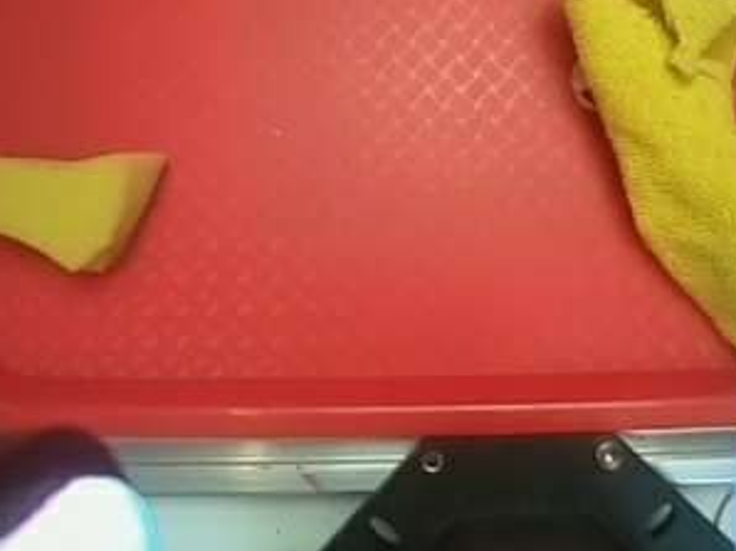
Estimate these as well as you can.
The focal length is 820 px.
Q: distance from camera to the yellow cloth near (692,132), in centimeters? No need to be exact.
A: 24 cm
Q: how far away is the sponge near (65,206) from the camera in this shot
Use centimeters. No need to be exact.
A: 28 cm
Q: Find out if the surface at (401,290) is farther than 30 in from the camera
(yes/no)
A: no
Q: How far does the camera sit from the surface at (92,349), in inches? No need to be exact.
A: 12 in
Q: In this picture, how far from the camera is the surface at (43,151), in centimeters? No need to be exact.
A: 30 cm
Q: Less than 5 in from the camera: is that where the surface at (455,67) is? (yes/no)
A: no
